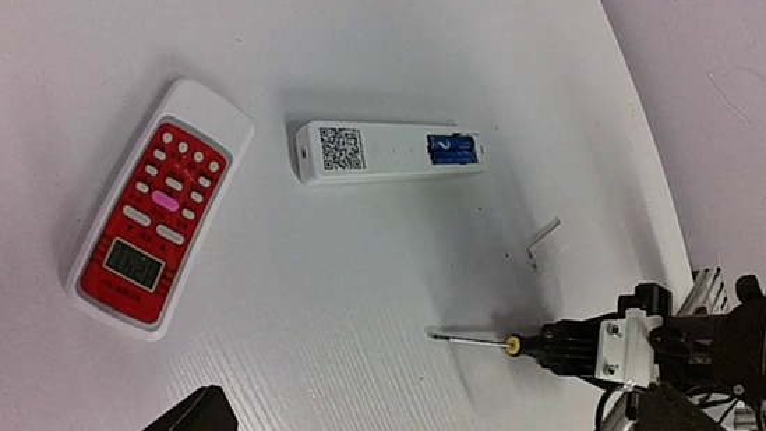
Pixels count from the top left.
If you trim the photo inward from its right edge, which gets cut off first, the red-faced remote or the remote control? the remote control
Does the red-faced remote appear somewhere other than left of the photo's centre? no
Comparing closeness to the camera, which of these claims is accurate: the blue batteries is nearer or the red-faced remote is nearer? the red-faced remote is nearer
